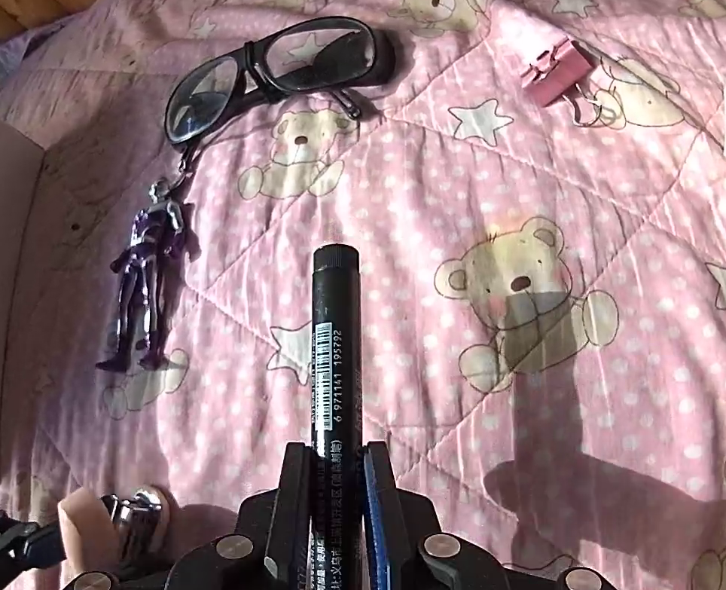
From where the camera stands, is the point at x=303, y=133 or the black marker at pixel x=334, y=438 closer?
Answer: the black marker at pixel x=334, y=438
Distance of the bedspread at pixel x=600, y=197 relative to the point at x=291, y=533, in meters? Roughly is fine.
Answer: 0.16 meters
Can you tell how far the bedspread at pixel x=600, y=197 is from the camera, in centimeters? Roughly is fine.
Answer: 16 centimeters
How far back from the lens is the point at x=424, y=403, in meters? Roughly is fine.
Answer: 0.16 meters
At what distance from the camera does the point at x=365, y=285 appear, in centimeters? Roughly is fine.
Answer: 18 centimeters
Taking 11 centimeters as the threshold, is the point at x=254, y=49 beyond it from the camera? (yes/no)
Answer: yes
